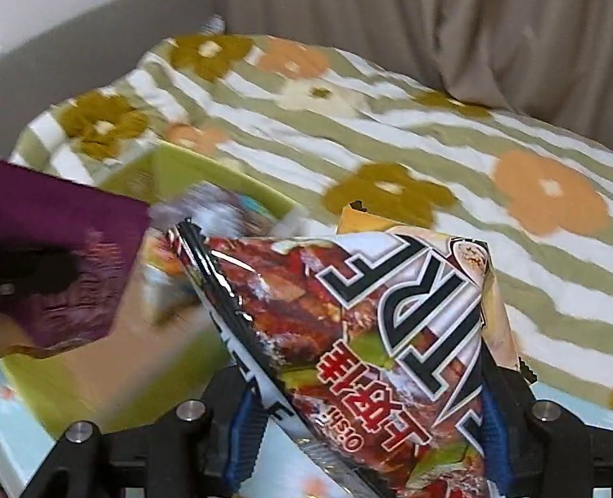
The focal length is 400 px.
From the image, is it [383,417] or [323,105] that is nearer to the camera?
[383,417]

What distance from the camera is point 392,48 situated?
1271 millimetres

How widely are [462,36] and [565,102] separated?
1.392 feet

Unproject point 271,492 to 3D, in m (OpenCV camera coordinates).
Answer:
(-0.039, 0.218, 0.304)

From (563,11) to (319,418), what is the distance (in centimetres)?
121.5

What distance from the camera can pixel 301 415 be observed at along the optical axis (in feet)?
0.273

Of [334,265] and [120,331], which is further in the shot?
[120,331]

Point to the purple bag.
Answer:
(73, 218)

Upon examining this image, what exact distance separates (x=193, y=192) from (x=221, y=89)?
95.7 cm

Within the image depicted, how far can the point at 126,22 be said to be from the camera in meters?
1.172

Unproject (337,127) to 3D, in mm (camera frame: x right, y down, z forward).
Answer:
(78, -319, 1001)

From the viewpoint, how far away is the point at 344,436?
0.083 m

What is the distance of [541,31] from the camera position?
2.834ft

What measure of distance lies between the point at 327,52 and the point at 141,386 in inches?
51.02

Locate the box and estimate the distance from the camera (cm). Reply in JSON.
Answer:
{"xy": [153, 176], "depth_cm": 48.9}

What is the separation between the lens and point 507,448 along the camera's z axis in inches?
2.66

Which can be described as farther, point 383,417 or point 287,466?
point 287,466

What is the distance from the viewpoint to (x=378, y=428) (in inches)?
3.29

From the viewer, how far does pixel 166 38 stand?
4.320 ft
